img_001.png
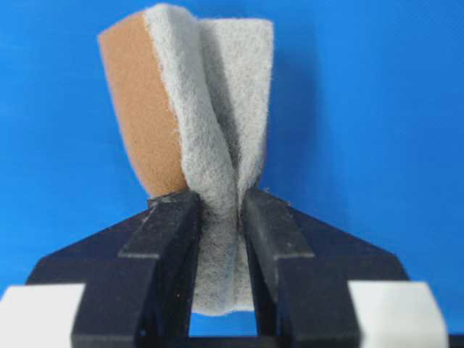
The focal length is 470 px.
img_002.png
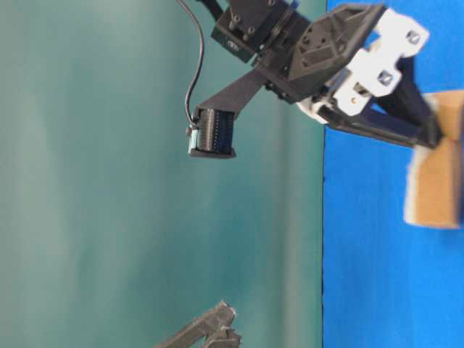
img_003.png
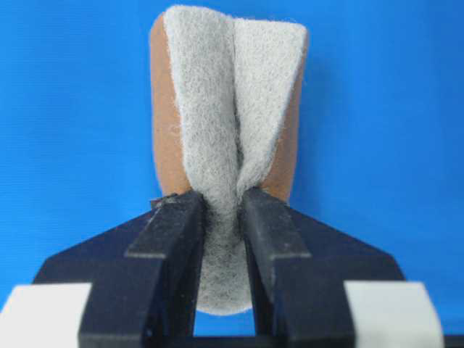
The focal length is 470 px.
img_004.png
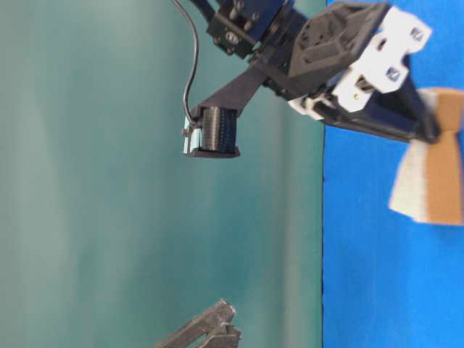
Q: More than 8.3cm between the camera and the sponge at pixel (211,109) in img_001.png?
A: yes
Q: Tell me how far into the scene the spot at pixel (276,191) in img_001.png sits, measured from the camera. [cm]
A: 18.2cm
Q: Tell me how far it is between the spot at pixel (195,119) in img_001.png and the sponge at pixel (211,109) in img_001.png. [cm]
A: 0.8cm
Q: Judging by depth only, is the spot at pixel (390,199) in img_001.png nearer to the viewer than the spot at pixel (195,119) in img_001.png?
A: no
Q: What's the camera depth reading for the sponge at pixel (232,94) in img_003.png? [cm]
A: 15.6cm
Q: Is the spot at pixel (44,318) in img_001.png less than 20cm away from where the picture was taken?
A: yes
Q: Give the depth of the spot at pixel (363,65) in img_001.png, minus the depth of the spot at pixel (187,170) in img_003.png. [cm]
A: 3.3cm
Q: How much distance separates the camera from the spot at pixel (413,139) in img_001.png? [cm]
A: 18.3cm
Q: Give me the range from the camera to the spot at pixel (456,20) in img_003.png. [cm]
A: 19.6cm
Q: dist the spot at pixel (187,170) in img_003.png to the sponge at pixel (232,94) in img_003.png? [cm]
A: 3.0cm
